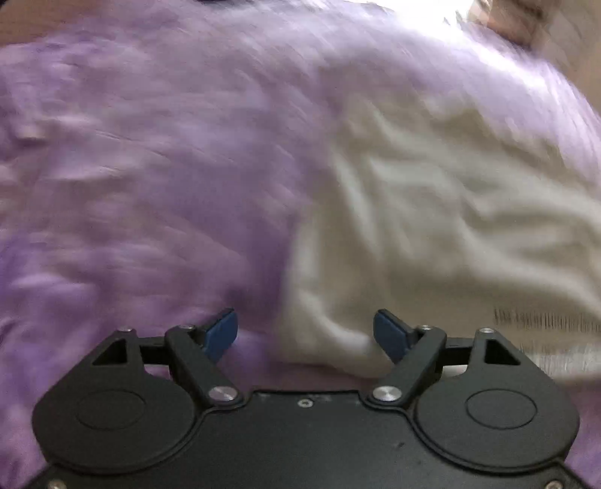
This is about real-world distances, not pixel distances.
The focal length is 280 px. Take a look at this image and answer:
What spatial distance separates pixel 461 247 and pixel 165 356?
20.4 cm

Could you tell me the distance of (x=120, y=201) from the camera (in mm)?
215

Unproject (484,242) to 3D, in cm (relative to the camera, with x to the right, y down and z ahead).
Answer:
(14.5, -0.3, 20.0)

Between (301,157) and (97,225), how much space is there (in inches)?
7.86

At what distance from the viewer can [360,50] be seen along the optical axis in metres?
0.403

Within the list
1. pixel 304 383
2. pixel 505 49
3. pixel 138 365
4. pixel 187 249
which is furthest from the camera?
pixel 505 49

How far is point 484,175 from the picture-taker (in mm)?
252

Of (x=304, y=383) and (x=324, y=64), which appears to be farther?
(x=324, y=64)

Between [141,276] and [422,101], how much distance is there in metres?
0.379

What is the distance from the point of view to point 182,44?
0.417 m

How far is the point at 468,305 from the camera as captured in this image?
171 mm

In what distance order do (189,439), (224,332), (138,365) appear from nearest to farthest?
(189,439) → (138,365) → (224,332)

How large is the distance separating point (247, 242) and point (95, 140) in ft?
0.857

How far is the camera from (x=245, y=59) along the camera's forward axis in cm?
36.4

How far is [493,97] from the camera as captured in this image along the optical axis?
1.273 feet

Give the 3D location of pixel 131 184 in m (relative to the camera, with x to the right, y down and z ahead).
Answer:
(-0.165, -0.058, 0.225)

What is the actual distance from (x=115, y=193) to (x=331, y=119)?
0.775 ft

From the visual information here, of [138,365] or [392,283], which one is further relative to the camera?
[392,283]

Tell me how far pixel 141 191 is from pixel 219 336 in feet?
0.588

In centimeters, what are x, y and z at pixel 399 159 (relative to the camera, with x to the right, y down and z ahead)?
(8.8, -8.2, 25.0)

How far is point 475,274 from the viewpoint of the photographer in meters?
0.182

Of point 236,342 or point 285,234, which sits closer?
point 236,342

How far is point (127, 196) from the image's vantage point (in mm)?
218
